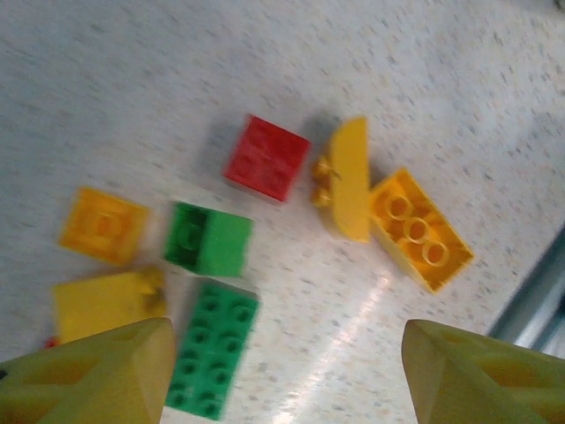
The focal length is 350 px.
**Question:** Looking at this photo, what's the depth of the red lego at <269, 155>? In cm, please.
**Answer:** 15.9 cm, roughly.

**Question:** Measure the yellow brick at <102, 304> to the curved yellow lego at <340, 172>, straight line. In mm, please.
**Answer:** I get 126 mm.

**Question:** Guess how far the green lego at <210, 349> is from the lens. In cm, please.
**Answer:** That's 17.1 cm.

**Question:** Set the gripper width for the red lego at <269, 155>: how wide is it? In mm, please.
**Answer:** Looks like 30 mm.

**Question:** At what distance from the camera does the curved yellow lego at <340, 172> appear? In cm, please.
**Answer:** 16.9 cm, roughly.

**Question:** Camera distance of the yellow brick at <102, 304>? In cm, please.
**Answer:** Estimated at 15.5 cm.

